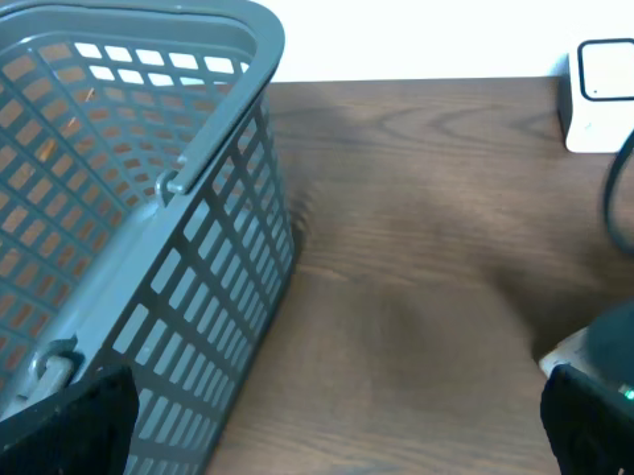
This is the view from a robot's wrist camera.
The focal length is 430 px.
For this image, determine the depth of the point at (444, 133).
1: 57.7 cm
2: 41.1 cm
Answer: 1: 57.7 cm
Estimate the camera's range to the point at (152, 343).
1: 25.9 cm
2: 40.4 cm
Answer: 1: 25.9 cm
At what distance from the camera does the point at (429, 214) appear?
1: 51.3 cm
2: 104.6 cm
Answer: 1: 51.3 cm
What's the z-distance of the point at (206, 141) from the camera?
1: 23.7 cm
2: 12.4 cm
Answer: 1: 23.7 cm
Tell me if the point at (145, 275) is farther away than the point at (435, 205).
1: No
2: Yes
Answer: 1: No
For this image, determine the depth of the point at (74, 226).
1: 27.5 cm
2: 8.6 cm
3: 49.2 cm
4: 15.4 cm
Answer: 3: 49.2 cm
